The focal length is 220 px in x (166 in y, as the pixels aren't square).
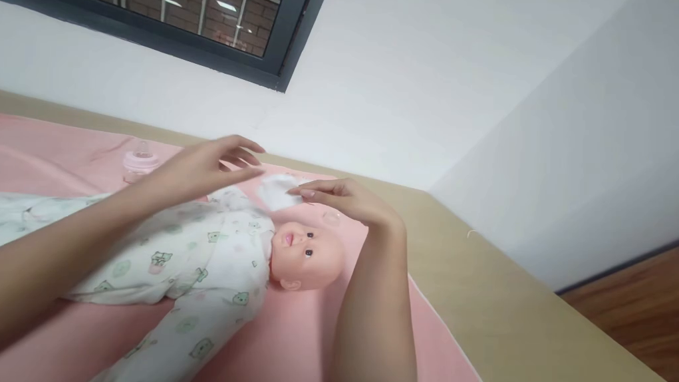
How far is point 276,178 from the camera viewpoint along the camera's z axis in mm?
277

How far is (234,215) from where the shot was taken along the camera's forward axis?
11.67 inches

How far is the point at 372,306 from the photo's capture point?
255 millimetres

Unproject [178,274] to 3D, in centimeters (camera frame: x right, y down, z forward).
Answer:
(-16.9, 11.8, 21.7)

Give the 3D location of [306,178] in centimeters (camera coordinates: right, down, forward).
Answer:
(-9.2, -4.4, 57.6)

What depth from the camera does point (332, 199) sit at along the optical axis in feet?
0.895

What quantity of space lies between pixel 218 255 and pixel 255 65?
2.268 ft

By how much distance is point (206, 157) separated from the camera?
180 millimetres

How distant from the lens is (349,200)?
27.0 centimetres

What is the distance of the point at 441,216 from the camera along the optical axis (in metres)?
0.836

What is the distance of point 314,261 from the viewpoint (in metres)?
0.283

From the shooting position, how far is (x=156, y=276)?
0.693 ft

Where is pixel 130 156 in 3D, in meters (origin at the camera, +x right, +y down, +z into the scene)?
(-0.335, -0.072, 0.301)

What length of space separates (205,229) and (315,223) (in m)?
0.297

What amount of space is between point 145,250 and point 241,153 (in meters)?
0.173
